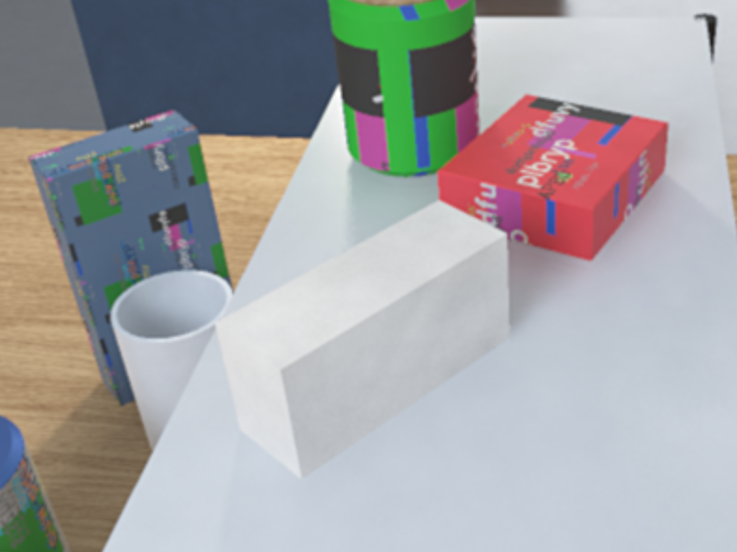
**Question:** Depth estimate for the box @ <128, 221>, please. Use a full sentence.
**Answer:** From the viewpoint of this photo, the box @ <128, 221> is 24.6 inches away.

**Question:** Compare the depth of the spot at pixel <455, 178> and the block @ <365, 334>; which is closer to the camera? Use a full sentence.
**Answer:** Checking the spot at pixel <455, 178> against the block @ <365, 334>, the one with less depth is the block @ <365, 334>.

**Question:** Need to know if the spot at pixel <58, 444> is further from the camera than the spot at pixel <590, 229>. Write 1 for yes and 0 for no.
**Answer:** 1

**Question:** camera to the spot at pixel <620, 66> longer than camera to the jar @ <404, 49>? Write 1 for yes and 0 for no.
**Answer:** 1

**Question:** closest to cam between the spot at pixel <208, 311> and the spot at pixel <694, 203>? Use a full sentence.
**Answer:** In the comparison between the spot at pixel <208, 311> and the spot at pixel <694, 203>, the closer to the camera is the spot at pixel <694, 203>.

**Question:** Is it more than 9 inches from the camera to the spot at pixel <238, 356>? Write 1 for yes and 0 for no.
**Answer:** 1

